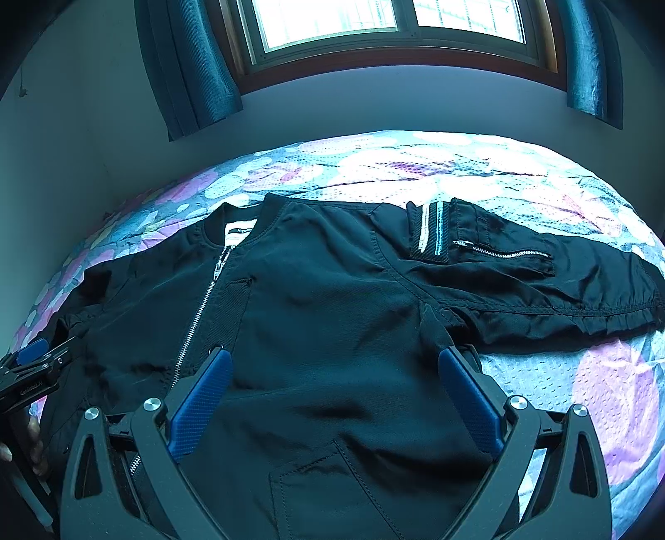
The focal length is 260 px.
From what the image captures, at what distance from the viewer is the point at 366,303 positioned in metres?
0.205

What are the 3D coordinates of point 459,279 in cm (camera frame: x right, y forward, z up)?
(10.2, 19.5, 0.0)

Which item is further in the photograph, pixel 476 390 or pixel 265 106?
pixel 265 106

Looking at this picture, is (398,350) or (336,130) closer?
(398,350)

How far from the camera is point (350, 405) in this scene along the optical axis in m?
0.144

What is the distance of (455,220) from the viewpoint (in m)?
0.244

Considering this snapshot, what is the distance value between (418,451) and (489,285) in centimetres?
14.2

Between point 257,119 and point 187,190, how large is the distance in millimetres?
346

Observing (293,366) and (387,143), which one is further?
(387,143)

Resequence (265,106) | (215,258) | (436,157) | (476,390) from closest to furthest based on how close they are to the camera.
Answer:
(476,390)
(215,258)
(436,157)
(265,106)

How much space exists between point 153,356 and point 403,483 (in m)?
0.245

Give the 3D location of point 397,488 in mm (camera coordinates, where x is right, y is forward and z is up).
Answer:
(33, 101, -114)

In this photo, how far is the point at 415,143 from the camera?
0.467m

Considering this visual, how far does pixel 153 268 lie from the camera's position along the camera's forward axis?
0.325m

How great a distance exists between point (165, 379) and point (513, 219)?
17.14 inches

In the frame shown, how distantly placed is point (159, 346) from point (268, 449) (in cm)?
16.9

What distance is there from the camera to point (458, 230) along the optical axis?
9.26 inches

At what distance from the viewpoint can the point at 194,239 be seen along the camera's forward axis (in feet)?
1.149

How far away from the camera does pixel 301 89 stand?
630mm

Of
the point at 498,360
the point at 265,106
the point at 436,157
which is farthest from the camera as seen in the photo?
the point at 265,106

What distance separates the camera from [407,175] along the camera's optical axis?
39.0 cm

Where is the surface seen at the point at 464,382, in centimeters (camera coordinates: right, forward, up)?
(5.0, 8.5, -4.0)

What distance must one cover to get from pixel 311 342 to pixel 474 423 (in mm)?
140
